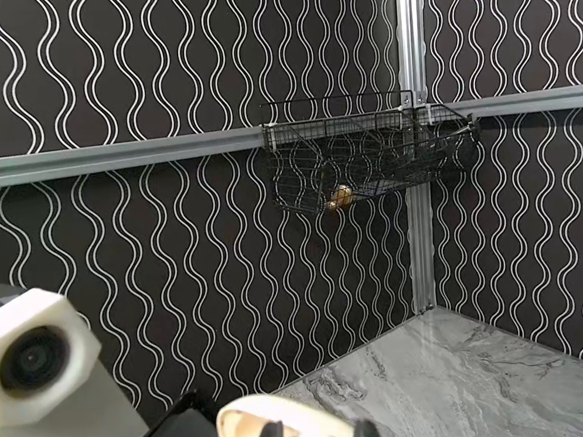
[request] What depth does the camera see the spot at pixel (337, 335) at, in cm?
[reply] about 78.3 cm
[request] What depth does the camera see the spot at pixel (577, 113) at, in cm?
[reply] about 57.2 cm
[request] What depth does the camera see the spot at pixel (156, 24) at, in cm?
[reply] about 54.4 cm
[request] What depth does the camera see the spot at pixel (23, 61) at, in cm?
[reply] about 47.6 cm
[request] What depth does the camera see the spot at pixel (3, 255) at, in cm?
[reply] about 49.1 cm
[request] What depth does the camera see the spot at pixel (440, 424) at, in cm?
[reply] about 51.9 cm
